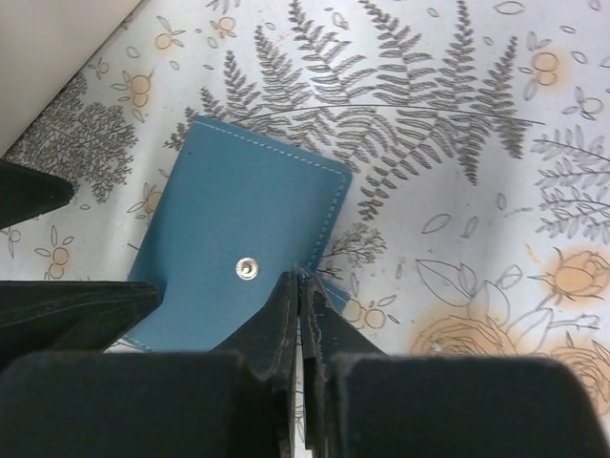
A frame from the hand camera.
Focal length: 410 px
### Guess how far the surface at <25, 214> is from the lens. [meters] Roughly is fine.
0.19 m

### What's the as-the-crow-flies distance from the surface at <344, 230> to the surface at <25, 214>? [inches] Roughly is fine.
6 in

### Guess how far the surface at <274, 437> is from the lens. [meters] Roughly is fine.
0.06 m

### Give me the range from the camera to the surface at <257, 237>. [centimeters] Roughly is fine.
16 cm

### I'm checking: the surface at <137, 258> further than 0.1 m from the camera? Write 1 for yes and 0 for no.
1

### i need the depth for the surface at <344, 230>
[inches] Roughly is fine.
7 in

